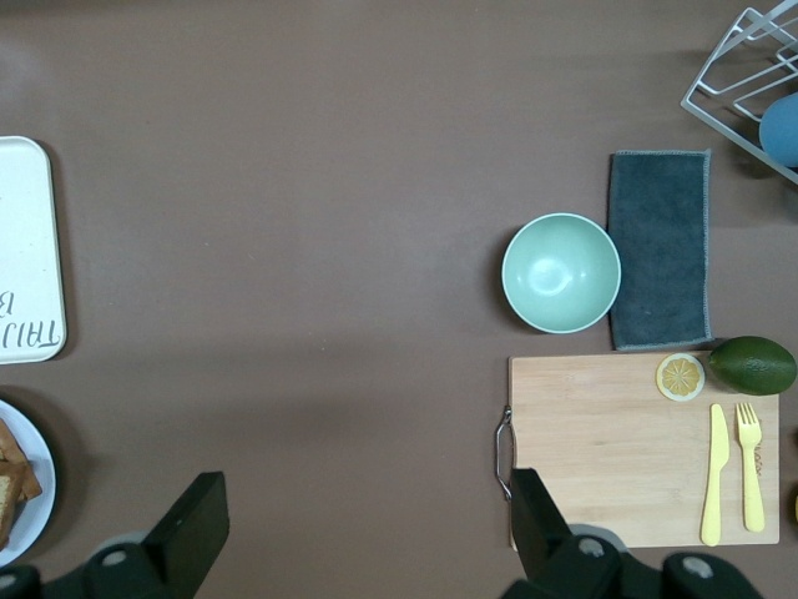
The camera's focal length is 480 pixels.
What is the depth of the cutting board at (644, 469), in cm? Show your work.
True size ≈ 23.3 cm
Edge pixels: (644, 353), (644, 545)
Apparent size = 545 - 353 = 192 px
Distance = focal length * true size / apparent size = 480 * 23.3 / 192 = 58.2 cm
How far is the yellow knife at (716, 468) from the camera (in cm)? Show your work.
True size ≈ 16.4 cm
Edge pixels: (710, 546), (721, 411)
Apparent size = sqrt((721 - 710)^2 + (546 - 411)^2) = 135 px
Distance = focal length * true size / apparent size = 480 * 16.4 / 135 = 58.3 cm
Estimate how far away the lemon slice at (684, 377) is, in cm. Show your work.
True size ≈ 6.0 cm
Edge pixels: (656, 377), (705, 377)
Apparent size = 705 - 656 = 49 px
Distance = focal length * true size / apparent size = 480 * 6.0 / 49 = 58.8 cm
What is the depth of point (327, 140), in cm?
57.5
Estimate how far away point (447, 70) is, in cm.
57.6
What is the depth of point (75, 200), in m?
0.571
